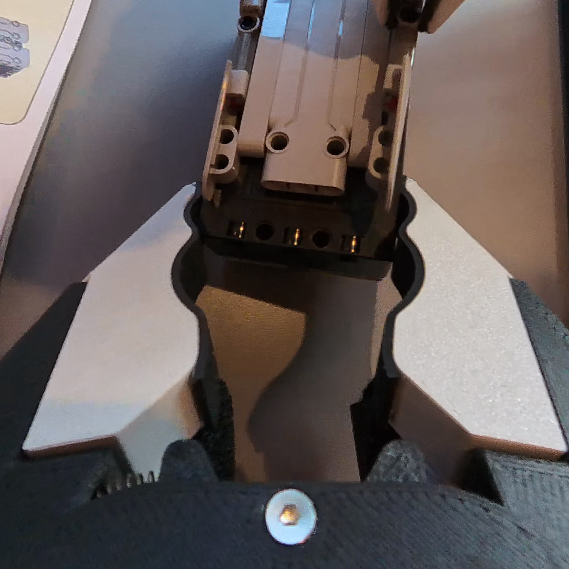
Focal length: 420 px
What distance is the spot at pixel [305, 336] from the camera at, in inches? 6.1 in
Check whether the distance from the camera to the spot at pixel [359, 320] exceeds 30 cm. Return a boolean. false
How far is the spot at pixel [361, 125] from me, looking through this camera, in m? 0.112 m
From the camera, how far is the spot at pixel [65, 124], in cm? 14.6 cm
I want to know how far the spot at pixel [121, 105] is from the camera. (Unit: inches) 5.9 in
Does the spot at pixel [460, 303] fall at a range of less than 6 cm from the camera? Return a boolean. false
